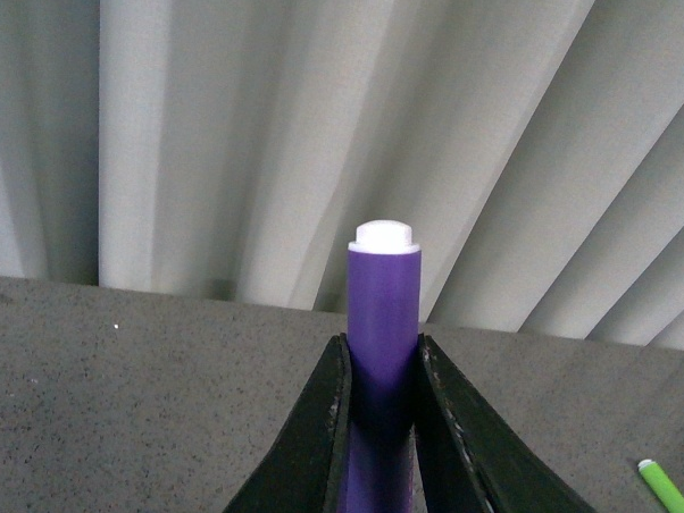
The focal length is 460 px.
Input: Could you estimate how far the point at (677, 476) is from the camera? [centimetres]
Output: Looks like 43 centimetres.
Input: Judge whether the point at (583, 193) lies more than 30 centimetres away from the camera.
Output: yes
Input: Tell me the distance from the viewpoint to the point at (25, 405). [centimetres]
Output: The depth is 28 centimetres.
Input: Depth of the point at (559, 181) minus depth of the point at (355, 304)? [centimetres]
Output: Roughly 34 centimetres.
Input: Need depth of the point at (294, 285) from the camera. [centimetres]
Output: I'd say 43 centimetres.
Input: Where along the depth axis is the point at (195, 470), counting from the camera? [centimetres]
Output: 28 centimetres from the camera.
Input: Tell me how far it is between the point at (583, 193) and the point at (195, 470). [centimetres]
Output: About 41 centimetres.
